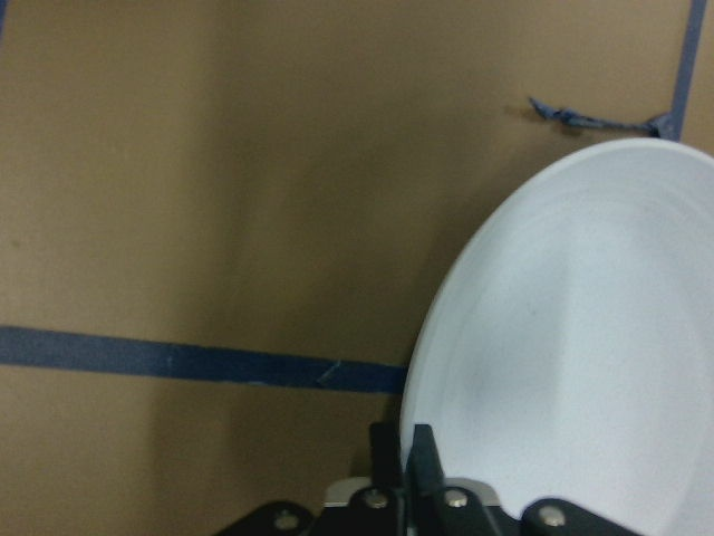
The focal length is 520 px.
The actual distance between the point at x=61, y=105 and the point at x=626, y=498 is close to 25.8 cm.
The scene depth at the point at x=626, y=498 is 22.7 cm.
The distance of the point at x=349, y=158 from the point at x=107, y=126 is about 7.0 cm.
The Euclidean distance from the point at x=251, y=75 to the point at x=194, y=29 measures 1.9 cm.
The estimated depth of the point at x=61, y=105 from the camera is 13.2 cm.
Comparing the point at x=107, y=126 with the point at x=349, y=158, the object at greater depth is the point at x=349, y=158.
The point at x=194, y=29 has a depth from the camera of 14.3 cm.
